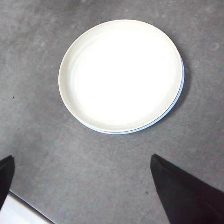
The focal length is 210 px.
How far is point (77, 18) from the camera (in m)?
0.460
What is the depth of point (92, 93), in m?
0.381
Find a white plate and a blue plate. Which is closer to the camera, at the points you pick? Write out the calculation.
White plate: pixel (121, 75), depth ≈ 37.7 cm
Blue plate: pixel (180, 91), depth ≈ 31.7 cm
Comparison: 31.7 < 37.7
Answer: blue plate
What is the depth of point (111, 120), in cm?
35.3
